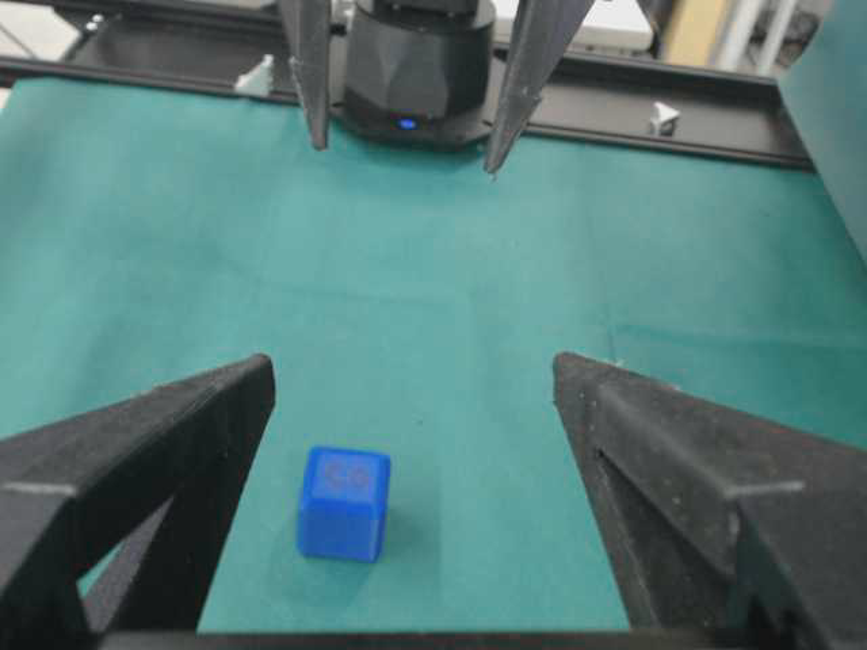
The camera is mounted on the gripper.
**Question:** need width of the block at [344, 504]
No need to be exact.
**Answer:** To fit around the block at [344, 504], the fingers should spread 4 centimetres.

